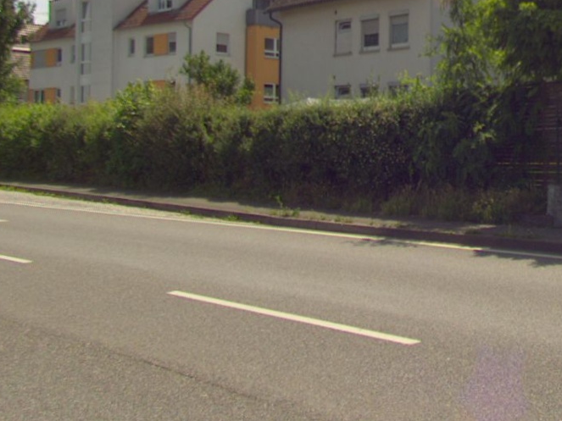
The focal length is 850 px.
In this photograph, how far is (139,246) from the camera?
1181cm

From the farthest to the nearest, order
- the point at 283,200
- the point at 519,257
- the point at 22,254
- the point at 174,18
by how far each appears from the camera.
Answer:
the point at 174,18
the point at 283,200
the point at 22,254
the point at 519,257

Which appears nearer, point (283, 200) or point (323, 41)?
point (283, 200)

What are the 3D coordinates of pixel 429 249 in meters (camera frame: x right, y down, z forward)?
(1.83, 0.48, 10.37)

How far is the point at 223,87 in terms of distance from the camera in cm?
3861

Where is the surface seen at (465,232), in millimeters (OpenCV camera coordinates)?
(2452, 303, 11107)

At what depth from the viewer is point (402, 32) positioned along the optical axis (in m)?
33.8

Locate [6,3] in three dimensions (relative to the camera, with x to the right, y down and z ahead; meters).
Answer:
(-12.52, -9.39, 41.05)

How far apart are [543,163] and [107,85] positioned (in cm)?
4758

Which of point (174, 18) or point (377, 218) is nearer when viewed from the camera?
point (377, 218)

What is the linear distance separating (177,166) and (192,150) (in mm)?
730

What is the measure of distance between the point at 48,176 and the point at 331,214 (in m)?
16.9

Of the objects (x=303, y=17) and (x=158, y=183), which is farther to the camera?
(x=303, y=17)

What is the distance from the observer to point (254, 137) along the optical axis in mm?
16833

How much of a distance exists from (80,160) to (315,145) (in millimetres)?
12163

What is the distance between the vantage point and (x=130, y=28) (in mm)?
55218

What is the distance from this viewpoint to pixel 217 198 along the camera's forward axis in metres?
18.3

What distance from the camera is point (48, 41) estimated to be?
6345 cm

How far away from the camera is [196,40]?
5079 cm

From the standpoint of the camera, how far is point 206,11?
5109 centimetres

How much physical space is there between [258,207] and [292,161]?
1.06 metres

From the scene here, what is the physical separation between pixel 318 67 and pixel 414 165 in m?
25.7

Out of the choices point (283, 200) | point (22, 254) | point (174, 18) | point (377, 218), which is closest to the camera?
point (22, 254)
